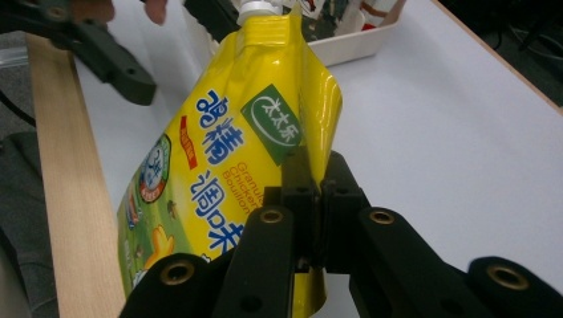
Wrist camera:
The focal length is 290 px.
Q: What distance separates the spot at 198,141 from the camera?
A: 14cm.
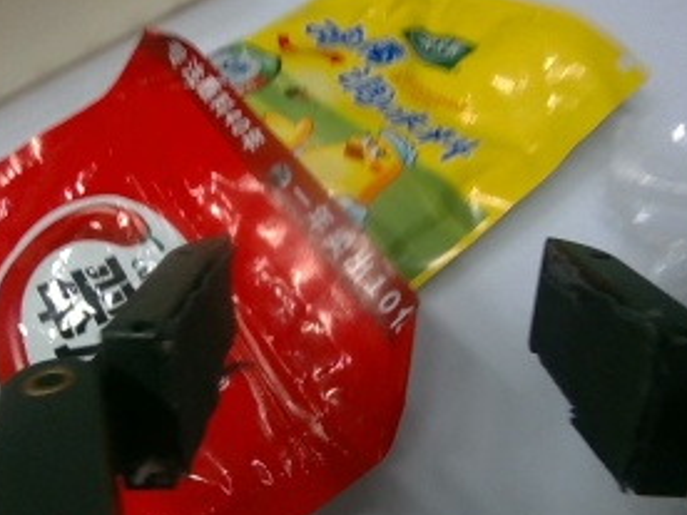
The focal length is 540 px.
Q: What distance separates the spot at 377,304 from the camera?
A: 14cm.
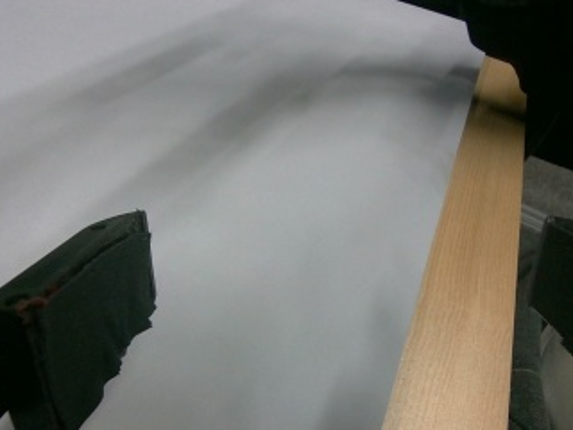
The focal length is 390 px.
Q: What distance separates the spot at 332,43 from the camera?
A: 34cm.
